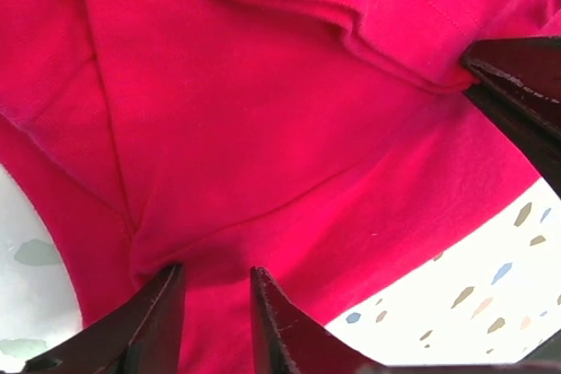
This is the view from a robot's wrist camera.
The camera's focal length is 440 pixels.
[request] How far laterally do the gripper fingers have to travel to be aligned with the pink t-shirt at column 224, row 99?
[reply] 0.4 cm to the right
[request] How much reach is still needed along the approach axis to get level with the pink t-shirt at column 224, row 99?
[reply] 2.1 cm
